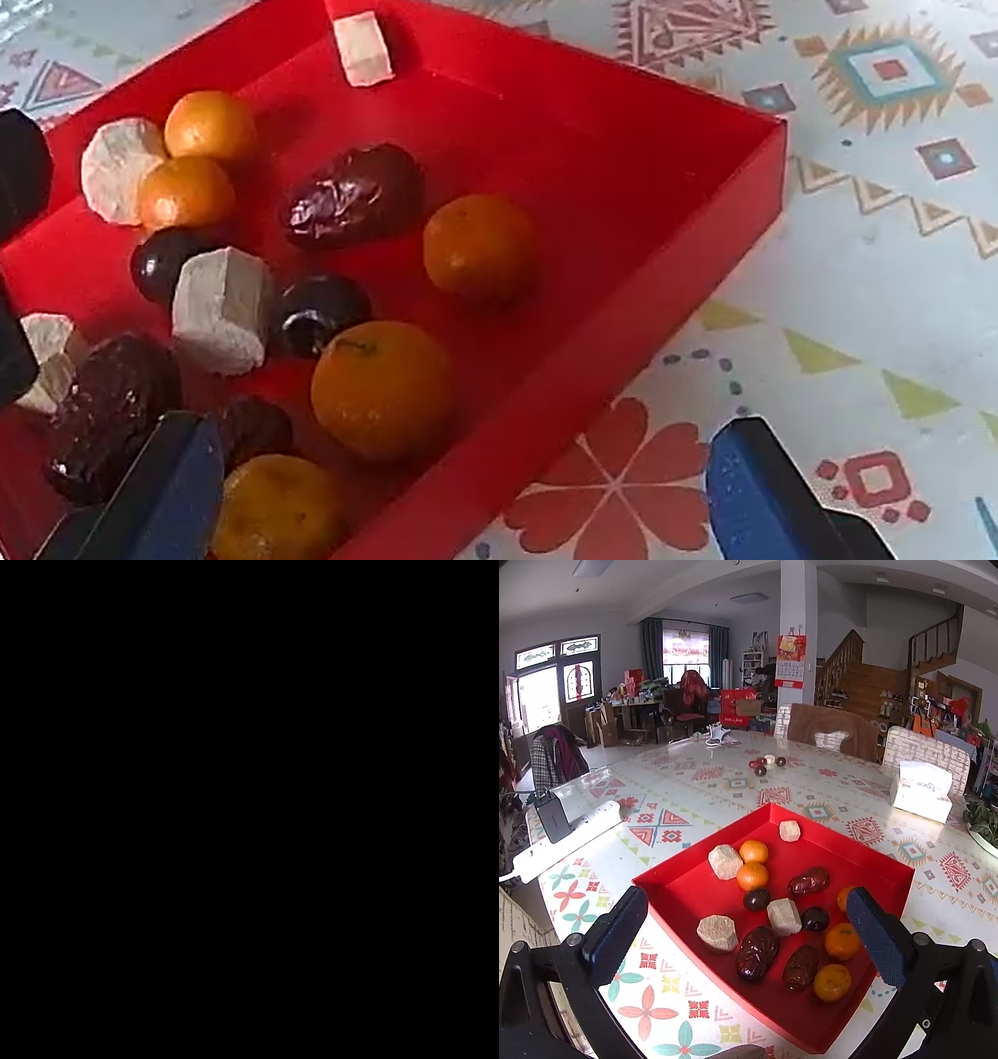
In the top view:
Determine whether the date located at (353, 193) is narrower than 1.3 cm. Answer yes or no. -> no
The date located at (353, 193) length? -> ~4.5 cm
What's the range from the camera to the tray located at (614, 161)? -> ~29.0 cm
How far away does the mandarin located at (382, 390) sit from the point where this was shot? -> ~20.0 cm
